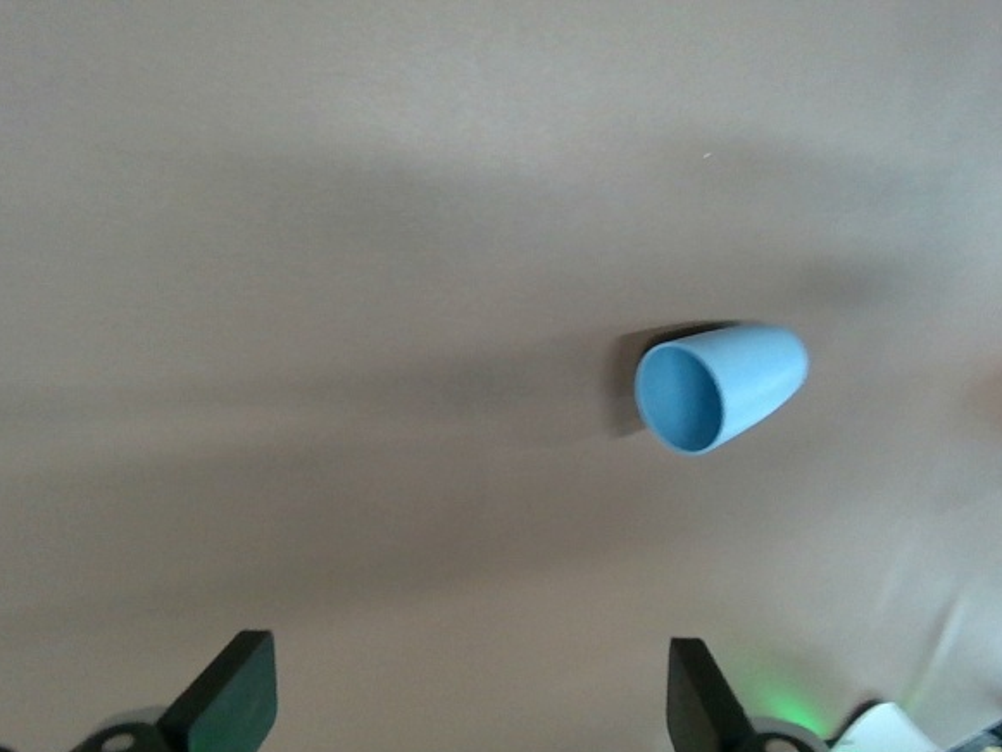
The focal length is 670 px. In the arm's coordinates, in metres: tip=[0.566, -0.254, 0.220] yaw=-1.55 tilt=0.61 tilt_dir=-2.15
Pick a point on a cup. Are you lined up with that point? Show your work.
Cup: pixel (694, 380)
Going straight down, the gripper lands at: (271, 391)
Error right in the image ~ 0.287 m
Error up in the image ~ -0.047 m
Image right, in the arm's axes = (cos(yaw), sin(yaw)) = (cos(-1.55), sin(-1.55)) = (0.021, -1.000)
Image up, in the arm's axes = (-sin(yaw), cos(yaw)) = (1.000, 0.021)
Move = error right * image right + error up * image up = 0.287 * (0.021, -1.000) + (-0.047) * (1.000, 0.021) = (-0.041, -0.288) m
Target = tip + move = (0.566, -0.254) + (-0.041, -0.288) = (0.525, -0.542) m
Length of the move = sqrt((-0.041)**2 + (-0.288)**2) = 0.291 m
Lined up (within 0.02 m)? 0.291 >= 0.02, so no
